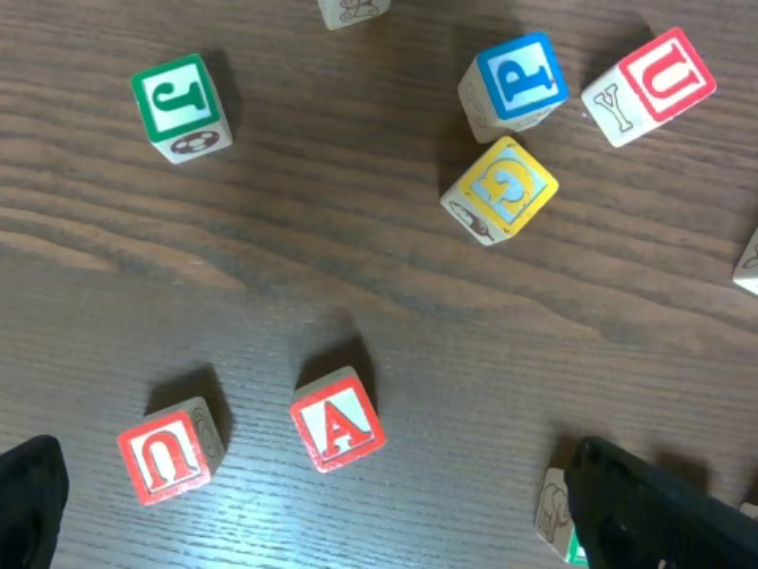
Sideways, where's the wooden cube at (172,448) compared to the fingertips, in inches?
2.1in left

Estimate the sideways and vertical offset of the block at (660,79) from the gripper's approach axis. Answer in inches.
5.5in right / 2.2in up

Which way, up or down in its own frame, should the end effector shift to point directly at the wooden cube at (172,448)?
down

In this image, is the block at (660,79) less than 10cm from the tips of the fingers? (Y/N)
N

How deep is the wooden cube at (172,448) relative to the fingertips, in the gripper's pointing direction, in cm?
8.0cm

